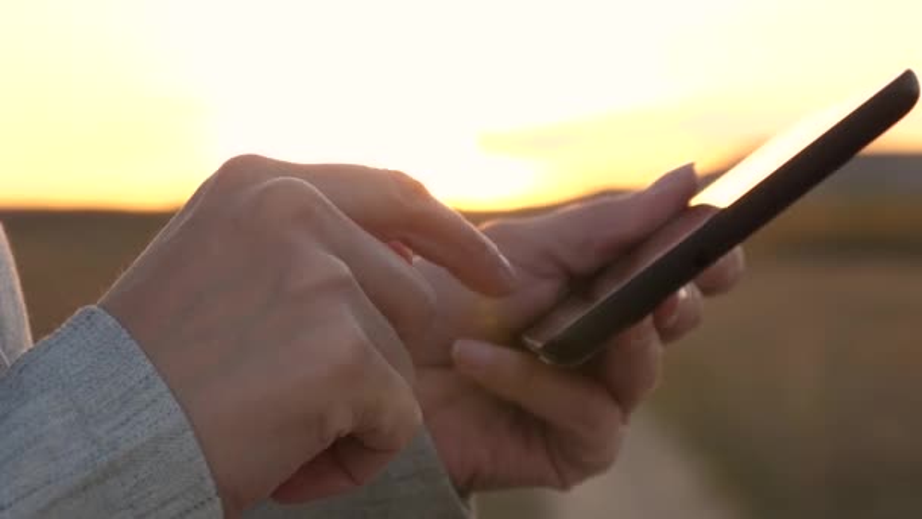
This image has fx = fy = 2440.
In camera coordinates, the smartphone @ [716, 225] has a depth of 0.732 meters.
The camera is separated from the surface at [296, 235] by 0.633 meters.
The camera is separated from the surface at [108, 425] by 0.598 meters.
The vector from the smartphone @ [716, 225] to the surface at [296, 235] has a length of 0.155 meters.
